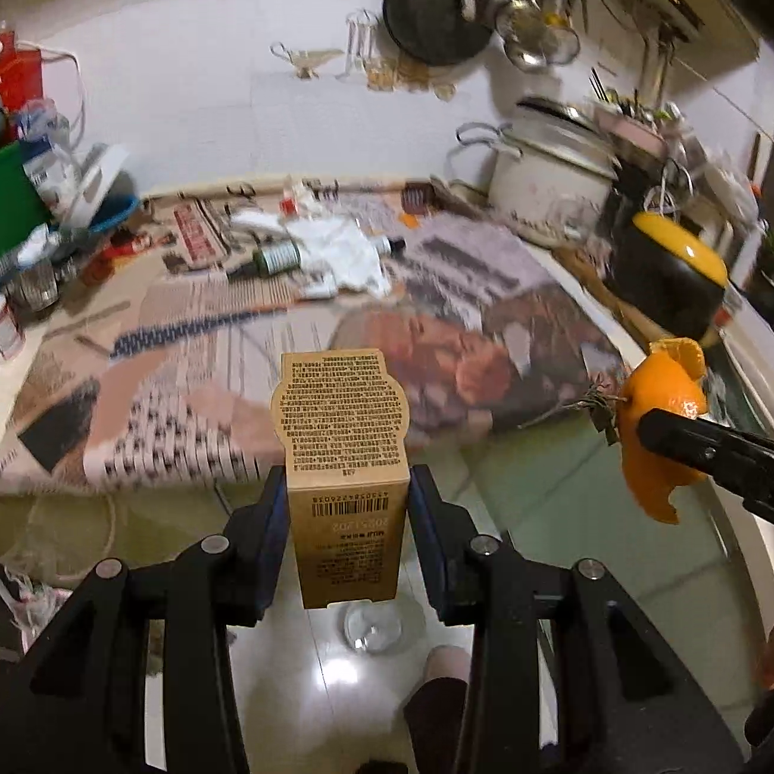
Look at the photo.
Query: If someone accidentally deleted half the image and the white rice cooker vanished, which half went, left or right?
Result: right
Query: If the two vertical halves of the frame changed places, would the white rice cooker be found to the right of the centre line?
Result: no
